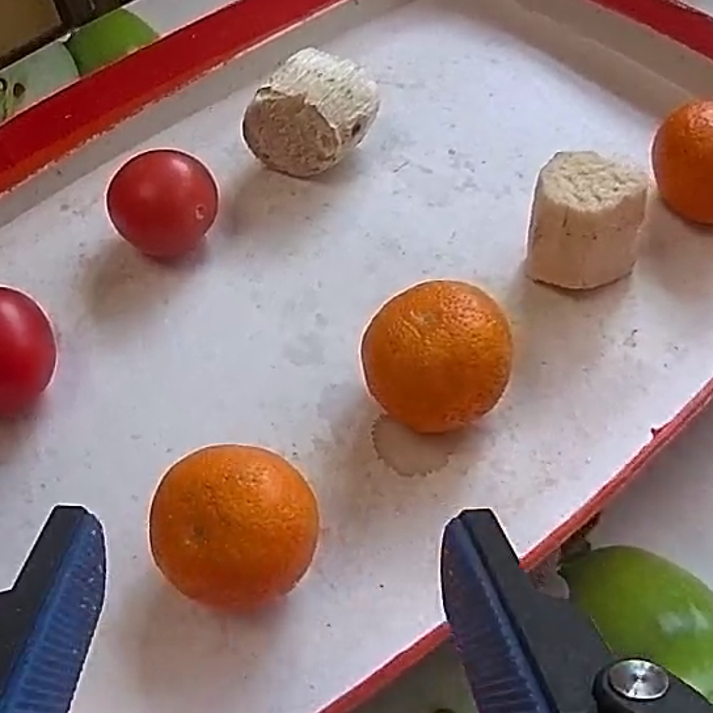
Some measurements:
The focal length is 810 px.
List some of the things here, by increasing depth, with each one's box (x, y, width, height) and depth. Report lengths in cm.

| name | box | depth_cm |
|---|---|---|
| orange tangerine | [148, 444, 172, 165] | 15.3 |
| orange tangerine | [362, 280, 152, 154] | 17.1 |
| beige banana piece | [526, 151, 124, 139] | 18.5 |
| beige banana piece | [242, 48, 138, 130] | 23.1 |

